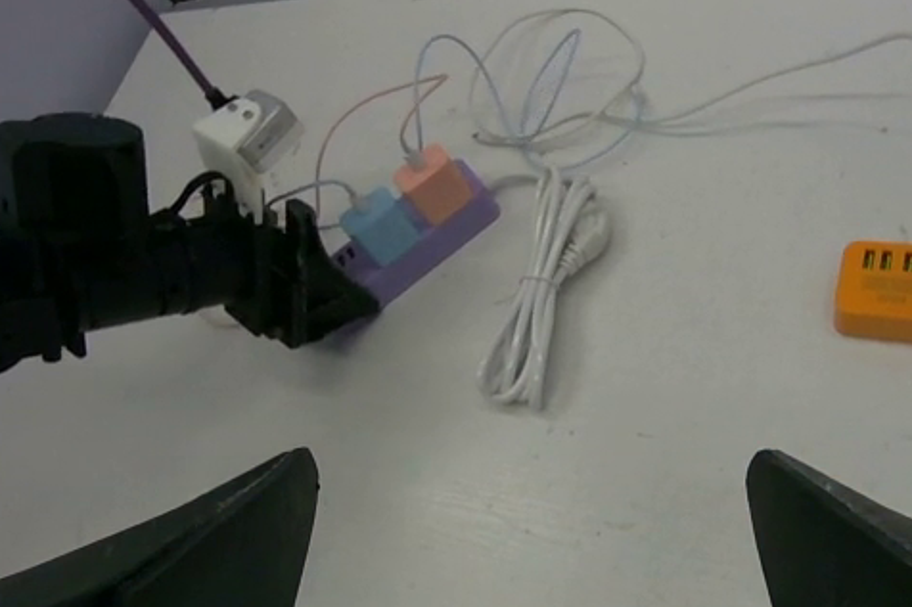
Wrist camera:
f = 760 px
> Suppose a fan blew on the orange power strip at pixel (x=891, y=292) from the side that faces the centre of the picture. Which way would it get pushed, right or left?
Right
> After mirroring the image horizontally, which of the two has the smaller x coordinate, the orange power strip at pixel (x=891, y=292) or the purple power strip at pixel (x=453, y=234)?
The orange power strip
